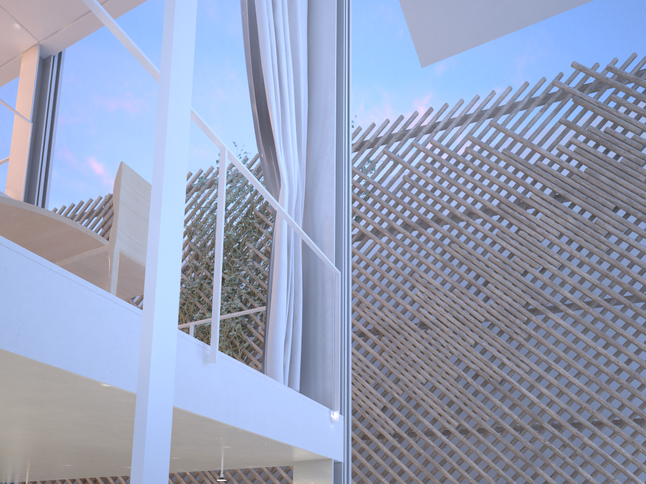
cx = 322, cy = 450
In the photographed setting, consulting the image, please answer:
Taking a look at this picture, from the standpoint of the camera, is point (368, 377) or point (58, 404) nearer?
point (58, 404)

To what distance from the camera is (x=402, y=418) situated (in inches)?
138

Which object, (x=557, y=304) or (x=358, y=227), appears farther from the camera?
(x=358, y=227)

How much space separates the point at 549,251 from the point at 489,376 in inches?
34.6

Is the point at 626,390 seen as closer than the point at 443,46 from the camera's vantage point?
No

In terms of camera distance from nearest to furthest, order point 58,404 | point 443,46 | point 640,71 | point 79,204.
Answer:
point 58,404 → point 443,46 → point 640,71 → point 79,204

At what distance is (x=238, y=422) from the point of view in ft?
4.10

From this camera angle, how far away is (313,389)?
179 cm

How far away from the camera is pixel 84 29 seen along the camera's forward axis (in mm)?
2871

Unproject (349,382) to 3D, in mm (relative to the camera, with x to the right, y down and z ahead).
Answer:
(98, -250, 1895)

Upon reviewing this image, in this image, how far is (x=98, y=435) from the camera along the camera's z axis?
1.36 metres

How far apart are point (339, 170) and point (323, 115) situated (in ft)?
0.68

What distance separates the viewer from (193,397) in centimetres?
111

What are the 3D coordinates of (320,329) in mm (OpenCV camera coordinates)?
(-10, -423, 1817)

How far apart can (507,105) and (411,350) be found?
1.90m

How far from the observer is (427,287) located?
3.60m

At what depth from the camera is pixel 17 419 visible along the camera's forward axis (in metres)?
1.18

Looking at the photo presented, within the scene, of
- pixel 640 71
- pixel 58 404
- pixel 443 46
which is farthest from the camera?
pixel 640 71

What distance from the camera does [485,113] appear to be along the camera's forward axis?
373 cm

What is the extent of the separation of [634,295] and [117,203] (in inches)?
125

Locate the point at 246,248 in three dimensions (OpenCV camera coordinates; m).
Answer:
(-0.62, -1.65, 4.25)

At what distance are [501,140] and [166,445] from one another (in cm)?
426

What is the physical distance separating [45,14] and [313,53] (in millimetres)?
1821
